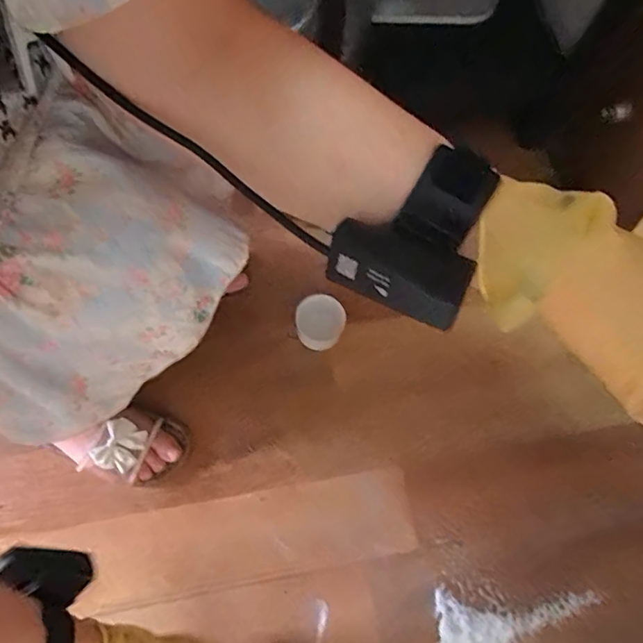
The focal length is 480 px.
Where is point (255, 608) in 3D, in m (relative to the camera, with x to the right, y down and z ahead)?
(-0.075, 0.328, 0.554)

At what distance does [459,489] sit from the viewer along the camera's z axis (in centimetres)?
61.0

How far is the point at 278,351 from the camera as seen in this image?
0.653m

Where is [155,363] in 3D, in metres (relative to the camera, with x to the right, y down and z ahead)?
(-0.122, 0.031, 0.355)

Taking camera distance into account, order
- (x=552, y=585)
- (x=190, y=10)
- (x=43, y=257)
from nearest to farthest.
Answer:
(x=190, y=10) < (x=43, y=257) < (x=552, y=585)

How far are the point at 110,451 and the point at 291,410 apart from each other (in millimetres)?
220

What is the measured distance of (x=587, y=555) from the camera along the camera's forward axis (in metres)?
0.593

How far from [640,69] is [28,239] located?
687 mm

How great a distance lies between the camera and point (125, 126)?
0.984ft

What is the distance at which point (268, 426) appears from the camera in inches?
24.35

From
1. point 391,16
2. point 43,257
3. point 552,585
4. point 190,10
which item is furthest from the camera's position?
point 391,16

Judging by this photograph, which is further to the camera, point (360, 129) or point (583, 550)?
point (583, 550)

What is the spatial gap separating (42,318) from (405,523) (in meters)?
0.483

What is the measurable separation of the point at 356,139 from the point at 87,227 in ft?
0.491

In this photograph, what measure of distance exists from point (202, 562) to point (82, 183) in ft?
1.568

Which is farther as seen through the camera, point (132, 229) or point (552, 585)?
point (552, 585)

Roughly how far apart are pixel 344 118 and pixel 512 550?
566 mm

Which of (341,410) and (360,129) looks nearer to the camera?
(360,129)

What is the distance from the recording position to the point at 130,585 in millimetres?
564

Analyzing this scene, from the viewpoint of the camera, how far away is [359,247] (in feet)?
0.757

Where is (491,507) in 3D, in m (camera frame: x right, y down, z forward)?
(0.213, 0.233, 0.607)

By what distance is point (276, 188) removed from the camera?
0.254 metres

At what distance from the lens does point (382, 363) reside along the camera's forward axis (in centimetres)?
66.0
